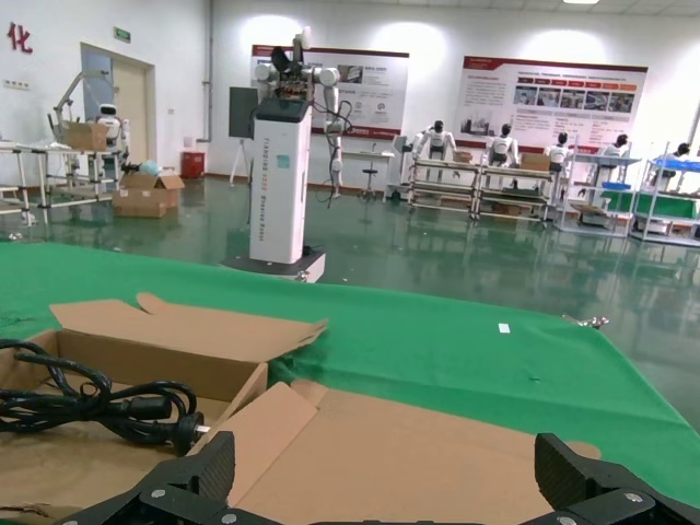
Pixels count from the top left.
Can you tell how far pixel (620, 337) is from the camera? Depth: 268.3 centimetres.
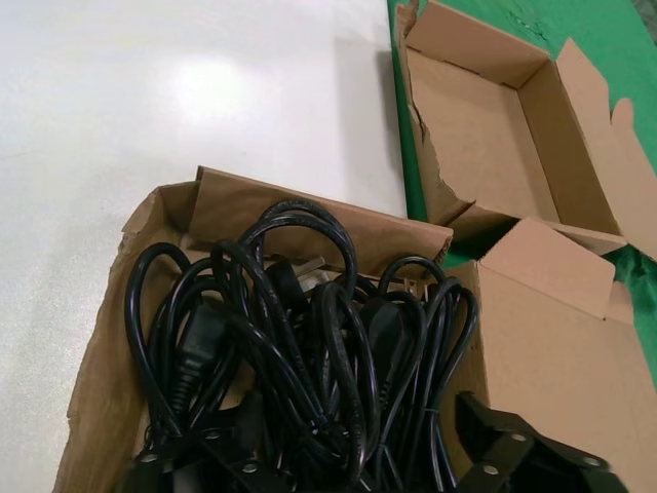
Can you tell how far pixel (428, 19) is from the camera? Depth: 41.0 centimetres.
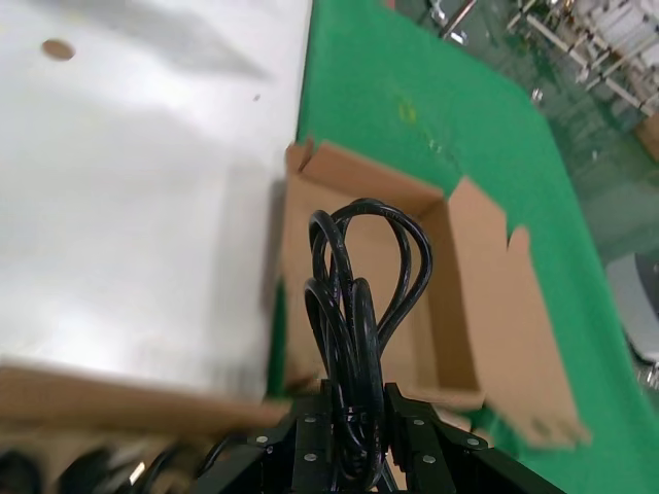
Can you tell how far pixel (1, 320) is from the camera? Depth: 27.5 centimetres.
